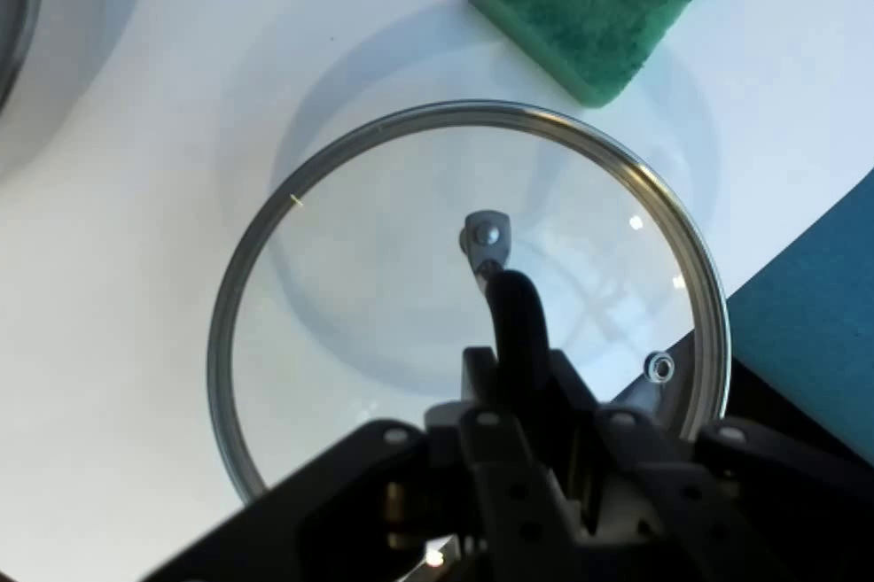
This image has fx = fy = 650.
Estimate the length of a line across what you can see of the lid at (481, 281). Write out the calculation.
True size ≈ 16.0 cm
Edges: (213, 319), (706, 250)
Size in pixels = sqrt((706 - 213)^2 + (319 - 250)^2) = 498 px
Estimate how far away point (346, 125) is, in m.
0.234
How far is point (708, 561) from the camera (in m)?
0.082
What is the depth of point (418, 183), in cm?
23.7
